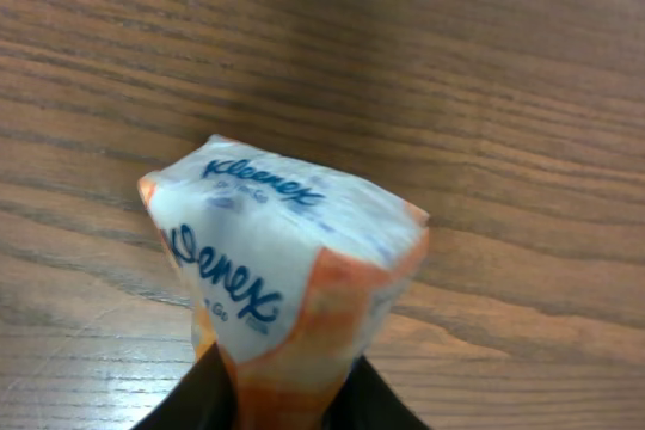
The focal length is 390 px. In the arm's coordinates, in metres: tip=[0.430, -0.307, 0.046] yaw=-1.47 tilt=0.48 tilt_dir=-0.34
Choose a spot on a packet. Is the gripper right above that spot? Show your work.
Packet: pixel (295, 244)
Going straight down, the gripper lands at: (274, 353)
Gap right in the image ≈ 0.001 m
Gap up in the image ≈ 0.028 m
Image right, in the arm's axes = (cos(yaw), sin(yaw)) = (cos(-1.47), sin(-1.47)) = (0.101, -0.995)
Image up, in the arm's axes = (-sin(yaw), cos(yaw)) = (0.995, 0.101)
Move = gap right · image right + gap up · image up = 0.001 · (0.101, -0.995) + 0.028 · (0.995, 0.101) = (0.028, 0.002) m
Goal = tip + move = (0.430, -0.307) + (0.028, 0.002) = (0.458, -0.305) m
Distance to move = √(0.028² + 0.002²) = 0.028 m
Lined up (within 0.02 m)? 0.028 ≥ 0.02, so no
